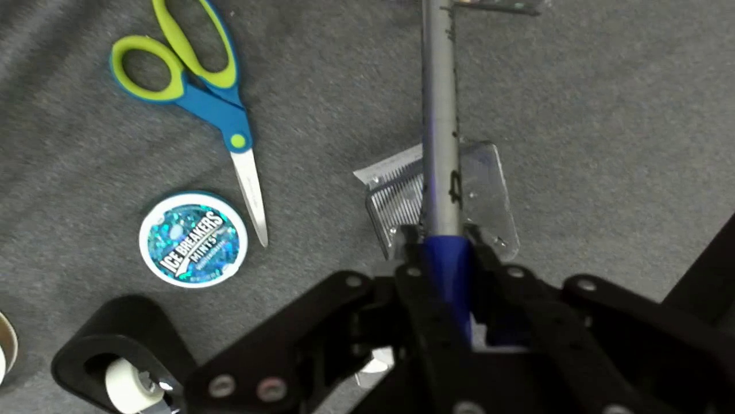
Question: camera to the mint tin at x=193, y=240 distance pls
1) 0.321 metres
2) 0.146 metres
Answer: 1

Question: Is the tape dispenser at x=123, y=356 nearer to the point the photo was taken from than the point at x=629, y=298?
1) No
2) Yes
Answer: 1

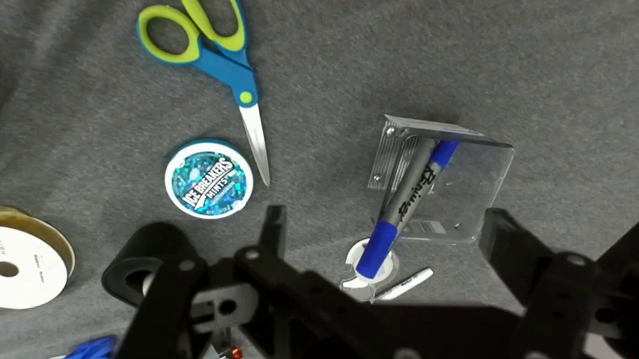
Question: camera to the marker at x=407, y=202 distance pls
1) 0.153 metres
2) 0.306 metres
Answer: 2

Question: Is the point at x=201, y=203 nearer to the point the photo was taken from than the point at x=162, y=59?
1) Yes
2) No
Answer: 2

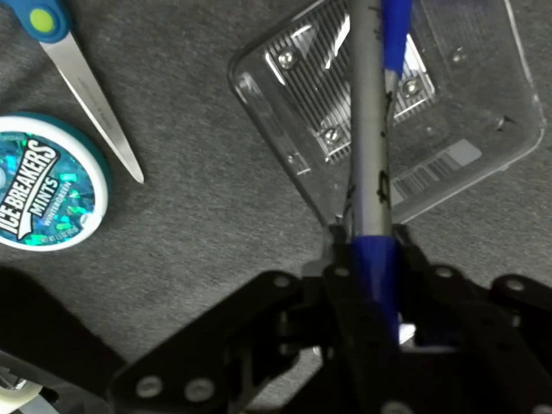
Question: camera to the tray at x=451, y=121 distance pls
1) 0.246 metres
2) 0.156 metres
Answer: 1

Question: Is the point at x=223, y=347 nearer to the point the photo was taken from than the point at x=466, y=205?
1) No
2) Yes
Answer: 2

